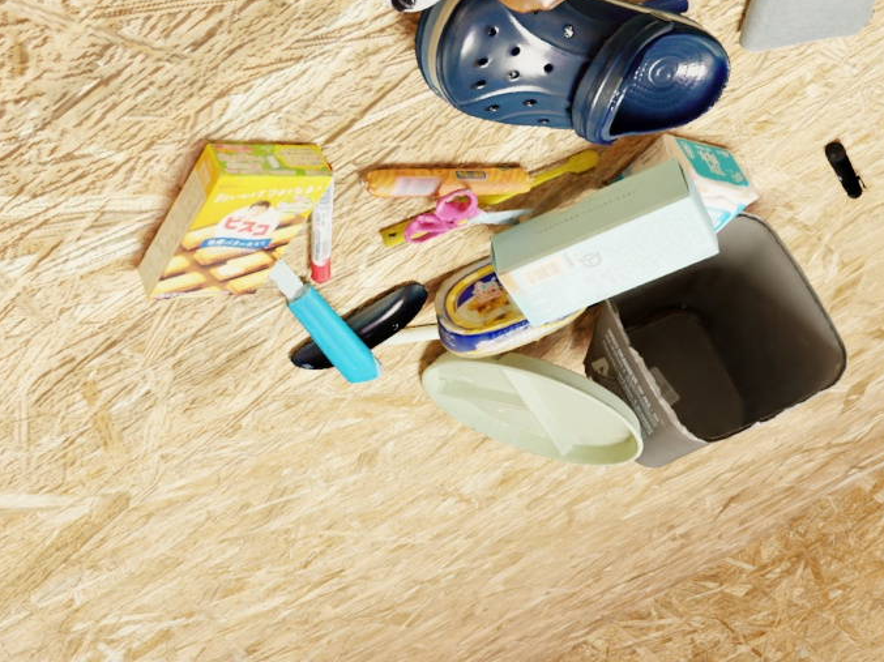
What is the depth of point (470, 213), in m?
0.947
